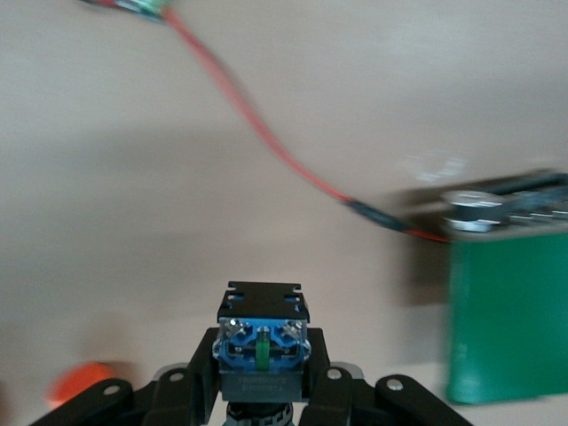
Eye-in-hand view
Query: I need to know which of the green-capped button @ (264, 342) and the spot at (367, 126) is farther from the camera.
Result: the spot at (367, 126)
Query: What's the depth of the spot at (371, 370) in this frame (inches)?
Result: 13.8 inches or so.
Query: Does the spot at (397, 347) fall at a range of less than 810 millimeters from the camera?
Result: Yes
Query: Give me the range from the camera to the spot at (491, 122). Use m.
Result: Around 0.268 meters.
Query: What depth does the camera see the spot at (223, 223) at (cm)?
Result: It's about 28.9 centimeters away.
